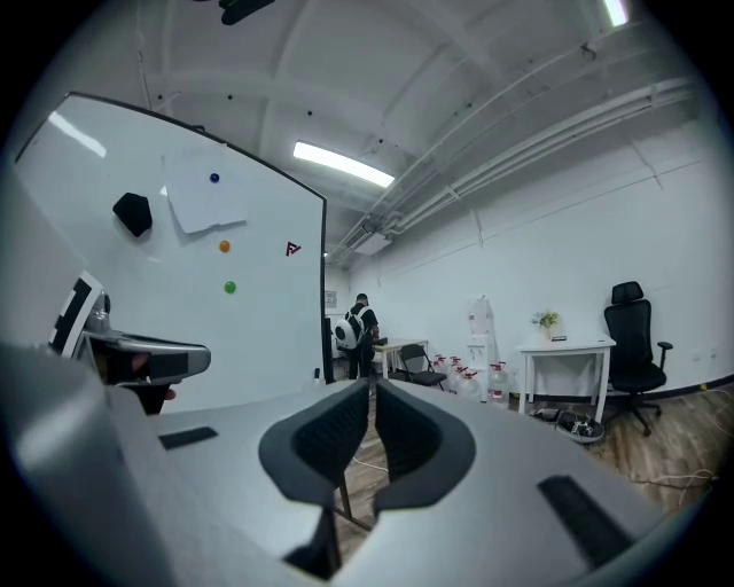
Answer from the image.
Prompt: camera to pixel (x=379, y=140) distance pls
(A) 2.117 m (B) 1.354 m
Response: (A)

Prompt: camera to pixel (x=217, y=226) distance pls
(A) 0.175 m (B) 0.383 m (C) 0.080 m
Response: (B)

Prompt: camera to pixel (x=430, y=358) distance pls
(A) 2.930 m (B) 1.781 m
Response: (A)

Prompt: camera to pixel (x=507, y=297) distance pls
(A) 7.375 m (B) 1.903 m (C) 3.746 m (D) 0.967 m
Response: (B)

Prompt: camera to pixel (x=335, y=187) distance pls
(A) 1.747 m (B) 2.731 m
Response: (B)

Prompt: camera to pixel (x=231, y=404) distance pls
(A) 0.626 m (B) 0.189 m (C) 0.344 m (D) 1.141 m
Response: (C)

